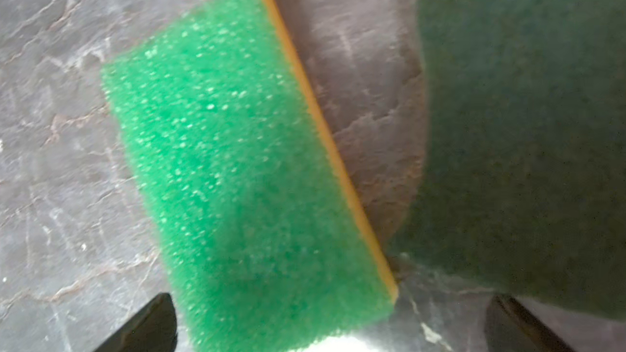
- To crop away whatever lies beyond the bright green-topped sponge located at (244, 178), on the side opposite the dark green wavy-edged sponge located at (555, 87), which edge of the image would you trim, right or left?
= left
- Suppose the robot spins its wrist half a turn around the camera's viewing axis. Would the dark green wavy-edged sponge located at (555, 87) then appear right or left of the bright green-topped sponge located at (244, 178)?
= left
